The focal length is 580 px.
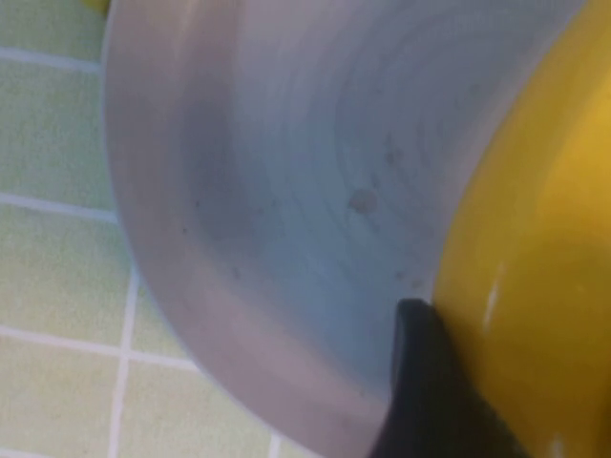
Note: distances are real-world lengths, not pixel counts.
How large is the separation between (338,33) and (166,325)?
0.10 m

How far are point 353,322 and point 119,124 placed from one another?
0.287 feet

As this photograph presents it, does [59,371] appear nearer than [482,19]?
No

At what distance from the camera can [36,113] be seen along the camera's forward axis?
0.551ft

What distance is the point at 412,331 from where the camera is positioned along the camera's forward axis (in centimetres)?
10.2

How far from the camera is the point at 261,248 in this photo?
169mm

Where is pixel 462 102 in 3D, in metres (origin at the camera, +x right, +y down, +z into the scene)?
(0.044, -0.038, 0.161)

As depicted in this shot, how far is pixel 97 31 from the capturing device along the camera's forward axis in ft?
0.54

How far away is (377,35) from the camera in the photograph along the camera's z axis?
15.9cm

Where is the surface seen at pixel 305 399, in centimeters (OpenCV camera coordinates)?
(0.0, 4.6, 16.9)

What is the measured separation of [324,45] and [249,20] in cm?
2.1

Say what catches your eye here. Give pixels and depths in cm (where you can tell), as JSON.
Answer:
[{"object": "plate", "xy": [286, 173], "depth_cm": 16.5}, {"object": "banana", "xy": [536, 239]}]

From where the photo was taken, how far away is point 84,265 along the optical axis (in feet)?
0.57

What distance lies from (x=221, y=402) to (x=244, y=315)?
29mm

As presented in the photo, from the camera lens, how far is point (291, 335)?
0.17 metres

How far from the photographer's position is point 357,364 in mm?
172
